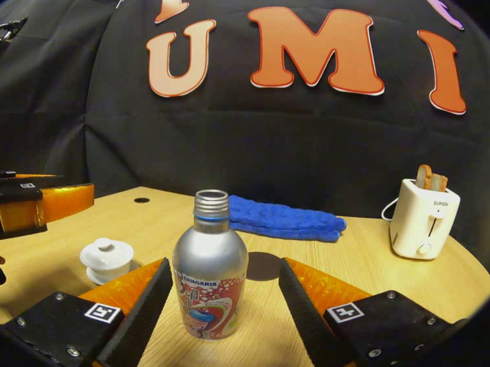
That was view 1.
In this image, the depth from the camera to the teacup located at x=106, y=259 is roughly 22.6 cm.
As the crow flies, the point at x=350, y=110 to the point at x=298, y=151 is 18.3 cm.
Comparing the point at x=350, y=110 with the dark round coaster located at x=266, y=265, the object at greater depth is the point at x=350, y=110.
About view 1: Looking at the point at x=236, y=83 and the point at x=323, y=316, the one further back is the point at x=236, y=83.
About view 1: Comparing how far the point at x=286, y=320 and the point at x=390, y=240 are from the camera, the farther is the point at x=390, y=240.
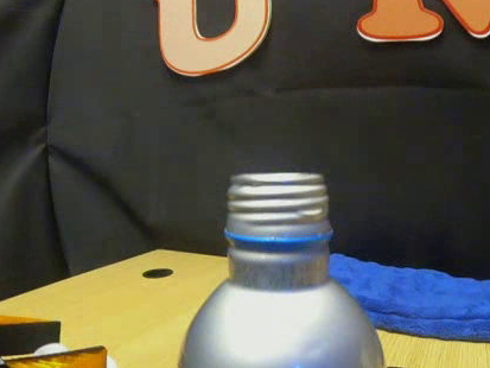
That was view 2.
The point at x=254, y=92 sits 57.9 cm from the camera.
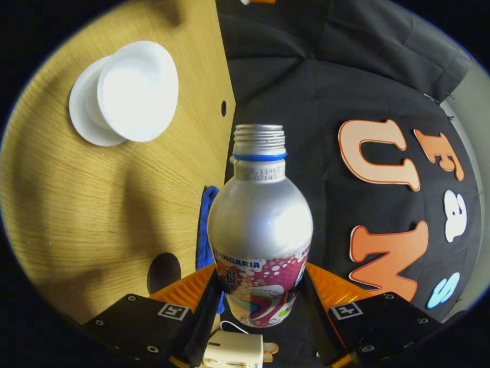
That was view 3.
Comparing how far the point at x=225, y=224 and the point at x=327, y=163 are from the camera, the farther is the point at x=327, y=163.
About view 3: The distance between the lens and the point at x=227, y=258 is 8.7 cm.
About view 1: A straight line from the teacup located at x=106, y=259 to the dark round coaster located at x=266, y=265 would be 25.8 cm long.
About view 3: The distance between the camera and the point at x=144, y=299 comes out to 6.8 cm.
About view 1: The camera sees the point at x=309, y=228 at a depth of 44.8 cm.
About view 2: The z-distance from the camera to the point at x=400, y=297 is 36.3 cm.
